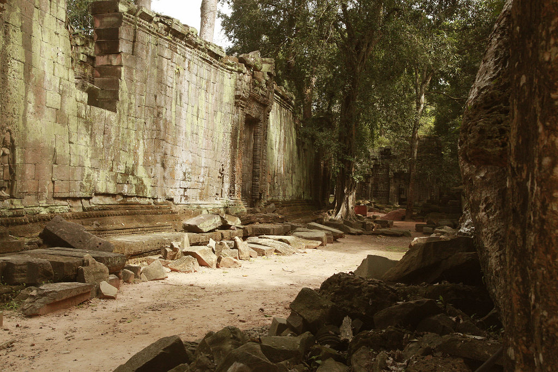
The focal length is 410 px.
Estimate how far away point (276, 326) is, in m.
3.555
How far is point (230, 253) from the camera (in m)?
8.273
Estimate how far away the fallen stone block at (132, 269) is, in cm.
612.5
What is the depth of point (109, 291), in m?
5.129
